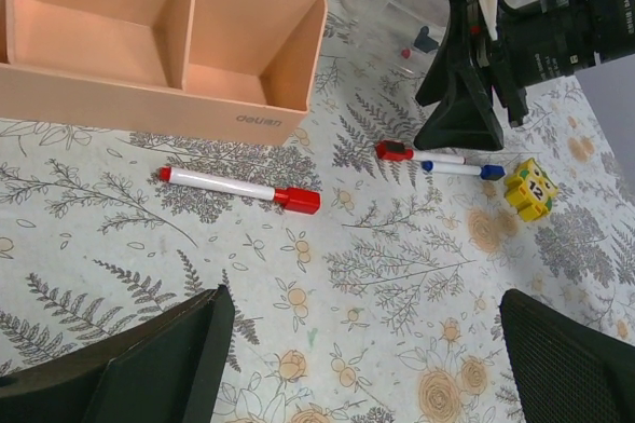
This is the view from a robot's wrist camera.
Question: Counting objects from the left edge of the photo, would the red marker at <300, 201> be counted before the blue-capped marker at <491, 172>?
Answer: yes

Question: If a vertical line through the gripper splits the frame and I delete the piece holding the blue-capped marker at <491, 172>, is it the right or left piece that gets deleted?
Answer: right

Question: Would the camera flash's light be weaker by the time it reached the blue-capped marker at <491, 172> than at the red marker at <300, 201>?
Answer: yes

